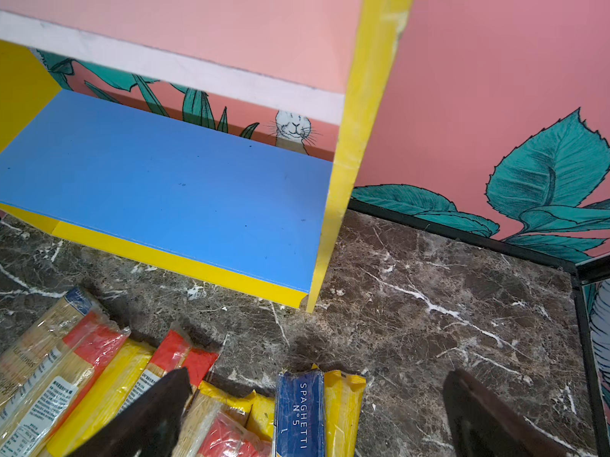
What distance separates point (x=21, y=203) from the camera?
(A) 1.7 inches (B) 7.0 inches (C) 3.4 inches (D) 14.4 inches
(D) 14.4 inches

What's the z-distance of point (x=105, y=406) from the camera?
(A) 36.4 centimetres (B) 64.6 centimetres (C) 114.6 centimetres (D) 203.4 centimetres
(A) 36.4 centimetres

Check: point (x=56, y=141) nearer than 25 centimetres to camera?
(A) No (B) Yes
(A) No

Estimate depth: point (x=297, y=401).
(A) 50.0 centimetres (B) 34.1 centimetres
(B) 34.1 centimetres

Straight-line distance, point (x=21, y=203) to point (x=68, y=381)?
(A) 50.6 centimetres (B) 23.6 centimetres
(B) 23.6 centimetres

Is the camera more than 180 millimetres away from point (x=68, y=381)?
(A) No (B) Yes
(B) Yes

